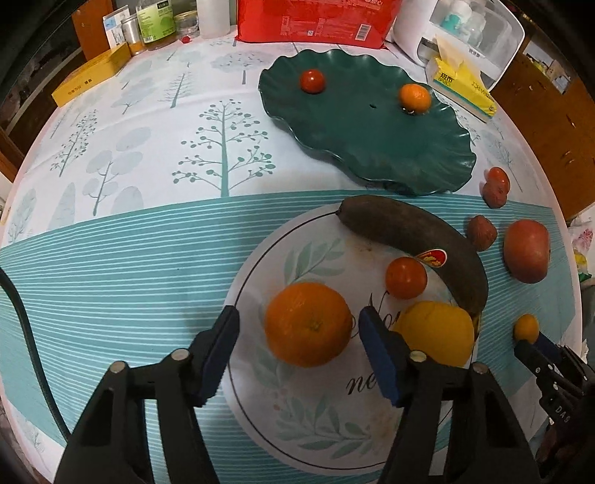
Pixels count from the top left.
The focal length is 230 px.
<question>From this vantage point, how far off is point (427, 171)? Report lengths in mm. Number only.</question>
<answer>170</answer>
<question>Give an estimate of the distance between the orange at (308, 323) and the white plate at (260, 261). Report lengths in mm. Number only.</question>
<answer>58</answer>
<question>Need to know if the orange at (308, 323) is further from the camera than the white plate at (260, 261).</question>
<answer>No.</answer>
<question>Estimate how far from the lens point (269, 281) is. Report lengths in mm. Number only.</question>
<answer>141</answer>
